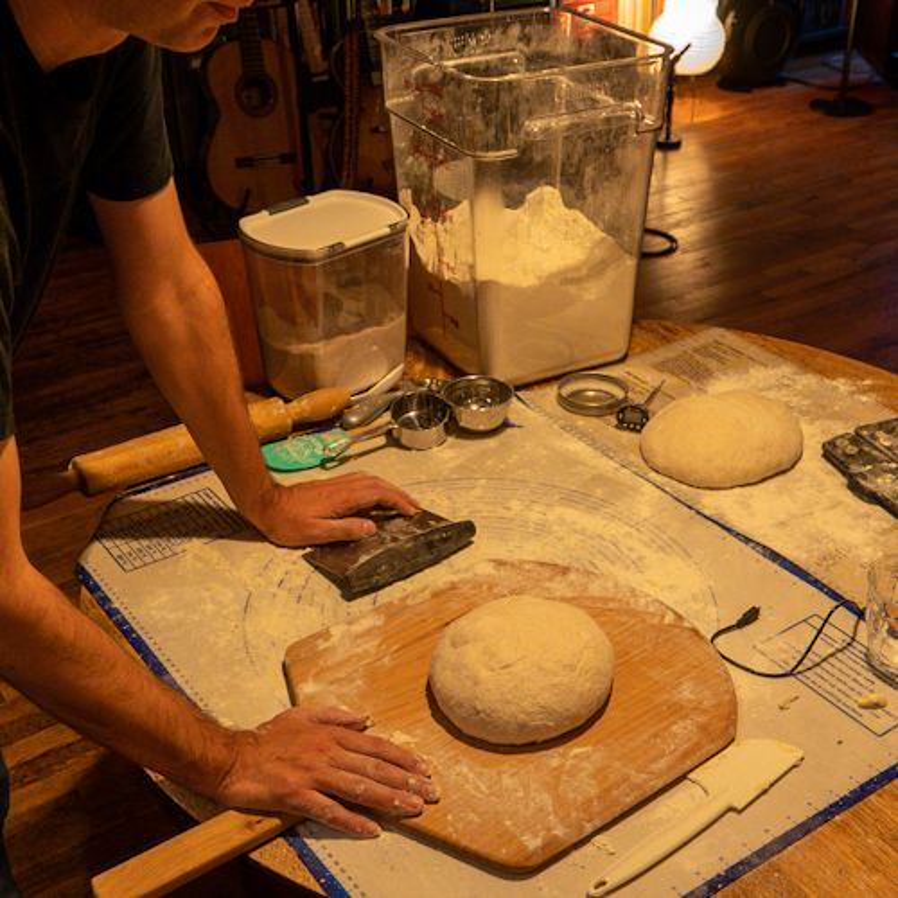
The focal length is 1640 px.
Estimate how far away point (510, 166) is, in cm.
167.7
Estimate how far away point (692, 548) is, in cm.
151.3
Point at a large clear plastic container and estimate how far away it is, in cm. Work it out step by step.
Position in the image: (525, 184)
Edges: (518, 11), (525, 381)
Apparent size = √((525 - 518)² + (381 - 11)²) = 370 px
True size ≈ 39.6 cm
Distance = focal length · true size / apparent size = 1640 · 39.6 / 370 = 175.5 cm
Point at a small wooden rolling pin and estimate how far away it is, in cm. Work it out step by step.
Position in the image: (184, 448)
Edges: (40, 491), (349, 394)
Apparent size = √((349 - 40)² + (491 - 394)²) = 324 px
True size ≈ 32.6 cm
Distance = focal length · true size / apparent size = 1640 · 32.6 / 324 = 165.0 cm
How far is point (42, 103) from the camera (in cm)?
130.0
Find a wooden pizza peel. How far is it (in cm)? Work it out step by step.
Position in the image: (493, 778)
Edges: (94, 880), (730, 681)
Apparent size = √((730 - 94)² + (880 - 681)²) = 666 px
True size ≈ 53.9 cm
Distance = focal length · true size / apparent size = 1640 · 53.9 / 666 = 132.7 cm
